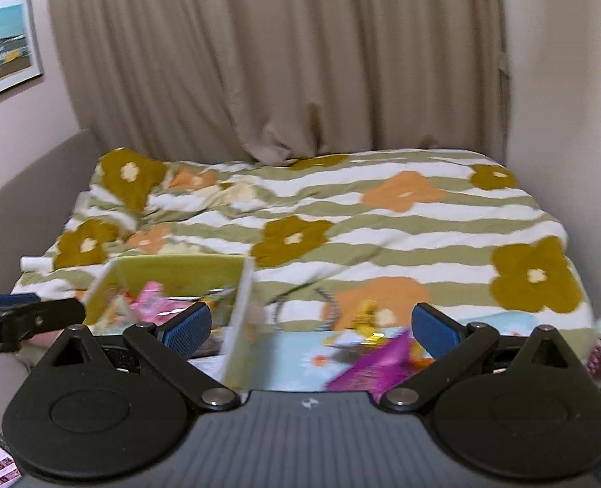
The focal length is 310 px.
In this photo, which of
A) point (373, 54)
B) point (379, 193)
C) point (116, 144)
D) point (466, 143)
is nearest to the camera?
point (379, 193)

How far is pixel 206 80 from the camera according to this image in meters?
1.211

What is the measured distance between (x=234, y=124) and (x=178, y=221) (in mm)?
468

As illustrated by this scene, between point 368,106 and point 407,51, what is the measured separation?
30.2 centimetres

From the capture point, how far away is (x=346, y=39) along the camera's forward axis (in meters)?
1.055

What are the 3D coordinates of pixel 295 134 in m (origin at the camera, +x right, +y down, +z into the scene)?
(-0.024, -0.474, 1.301)

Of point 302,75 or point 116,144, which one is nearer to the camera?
point 302,75

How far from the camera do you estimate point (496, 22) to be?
85.9 centimetres

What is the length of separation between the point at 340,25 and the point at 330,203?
2.417 feet

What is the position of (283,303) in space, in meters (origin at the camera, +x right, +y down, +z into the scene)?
(-0.041, 0.142, 0.738)

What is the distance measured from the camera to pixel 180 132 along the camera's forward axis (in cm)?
141.0

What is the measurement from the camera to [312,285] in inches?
29.91

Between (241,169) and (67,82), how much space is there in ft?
3.743

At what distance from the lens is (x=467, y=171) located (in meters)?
1.023

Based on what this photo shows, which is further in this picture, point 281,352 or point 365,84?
point 365,84

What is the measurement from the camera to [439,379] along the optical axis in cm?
6.3

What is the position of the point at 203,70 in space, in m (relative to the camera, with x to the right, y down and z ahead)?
(-0.430, -0.756, 1.176)

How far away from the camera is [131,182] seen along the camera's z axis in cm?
109.2

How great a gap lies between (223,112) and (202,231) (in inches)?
24.67

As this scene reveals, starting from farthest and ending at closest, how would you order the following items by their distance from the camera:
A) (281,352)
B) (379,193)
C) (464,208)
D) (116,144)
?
(116,144), (379,193), (464,208), (281,352)

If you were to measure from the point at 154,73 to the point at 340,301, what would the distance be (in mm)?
1306

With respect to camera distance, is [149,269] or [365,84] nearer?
[149,269]

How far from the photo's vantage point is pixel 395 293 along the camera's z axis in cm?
69.6
